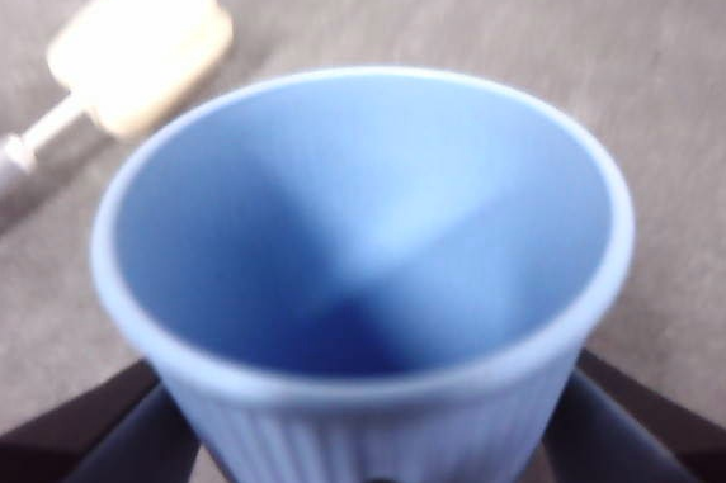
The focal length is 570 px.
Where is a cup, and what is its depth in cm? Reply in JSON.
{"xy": [364, 264], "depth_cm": 13.5}
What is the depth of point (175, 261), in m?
0.097
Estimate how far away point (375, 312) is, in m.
0.141
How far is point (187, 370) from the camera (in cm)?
6.2
